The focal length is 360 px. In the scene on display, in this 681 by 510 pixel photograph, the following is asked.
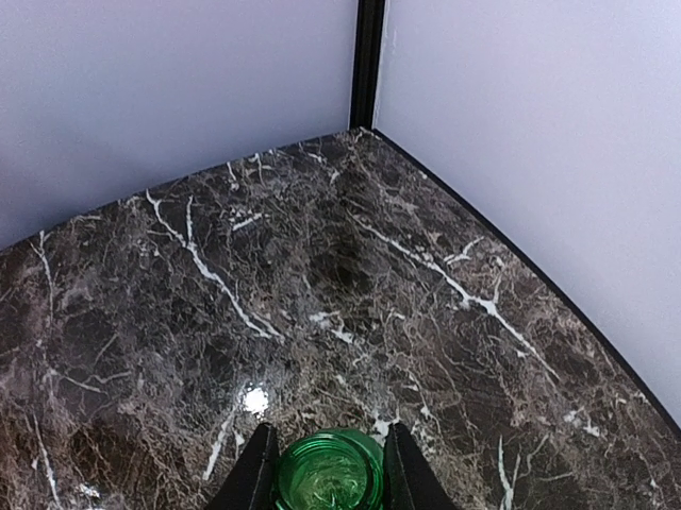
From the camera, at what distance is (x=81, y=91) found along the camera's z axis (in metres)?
0.346

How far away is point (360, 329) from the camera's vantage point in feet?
1.037

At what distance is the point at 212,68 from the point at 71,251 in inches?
11.62

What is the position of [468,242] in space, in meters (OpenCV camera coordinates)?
(0.157, -0.015, 0.396)

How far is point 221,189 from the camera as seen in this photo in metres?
0.442

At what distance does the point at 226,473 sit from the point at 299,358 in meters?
0.112

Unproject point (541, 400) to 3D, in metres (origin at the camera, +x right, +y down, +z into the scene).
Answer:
(0.186, 0.128, 0.269)

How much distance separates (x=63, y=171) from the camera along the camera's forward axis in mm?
392

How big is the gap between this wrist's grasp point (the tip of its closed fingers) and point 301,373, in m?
0.199

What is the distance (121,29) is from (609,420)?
0.667 metres

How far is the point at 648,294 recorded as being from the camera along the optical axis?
270mm

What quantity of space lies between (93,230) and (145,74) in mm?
206

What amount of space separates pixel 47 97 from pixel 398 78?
48.9cm

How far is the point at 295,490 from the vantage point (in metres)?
0.062

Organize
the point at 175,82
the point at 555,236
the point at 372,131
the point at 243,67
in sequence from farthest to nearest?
the point at 372,131 > the point at 243,67 > the point at 175,82 > the point at 555,236

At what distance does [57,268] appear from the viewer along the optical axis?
1.126 ft

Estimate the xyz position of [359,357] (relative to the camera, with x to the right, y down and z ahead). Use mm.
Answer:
(24, 85, 298)

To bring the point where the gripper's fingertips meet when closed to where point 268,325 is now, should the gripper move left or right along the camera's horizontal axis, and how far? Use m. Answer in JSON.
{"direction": "left", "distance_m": 0.055}

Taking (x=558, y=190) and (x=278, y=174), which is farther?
(x=278, y=174)

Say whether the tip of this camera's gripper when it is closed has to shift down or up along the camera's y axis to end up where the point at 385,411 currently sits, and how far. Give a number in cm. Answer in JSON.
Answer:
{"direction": "down", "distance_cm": 7.0}

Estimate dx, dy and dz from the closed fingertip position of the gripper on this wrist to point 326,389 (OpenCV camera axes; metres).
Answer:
(-0.004, 0.054, 0.183)

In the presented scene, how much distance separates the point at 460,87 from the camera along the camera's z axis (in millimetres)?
409

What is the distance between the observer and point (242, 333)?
0.308 metres

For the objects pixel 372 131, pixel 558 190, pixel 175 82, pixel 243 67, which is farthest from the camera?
pixel 372 131

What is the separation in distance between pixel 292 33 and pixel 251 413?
0.476m

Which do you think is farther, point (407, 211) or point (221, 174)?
point (221, 174)
